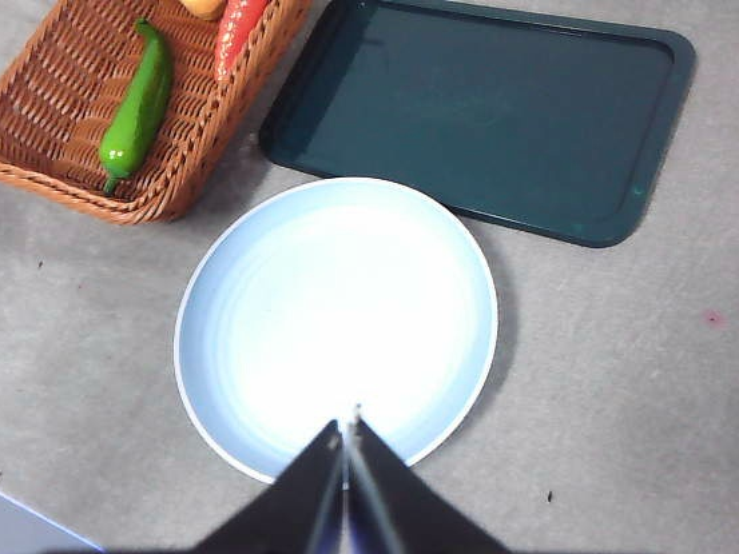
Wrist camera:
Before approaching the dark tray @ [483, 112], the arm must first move 9.3cm right and 5.4cm up.
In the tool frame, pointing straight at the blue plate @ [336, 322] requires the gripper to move down.
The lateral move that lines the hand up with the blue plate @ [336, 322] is 0.7cm left.
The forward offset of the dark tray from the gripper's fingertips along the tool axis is 33.0cm.
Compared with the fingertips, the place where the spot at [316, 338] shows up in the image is higher.
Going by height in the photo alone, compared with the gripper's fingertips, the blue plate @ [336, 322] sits higher.
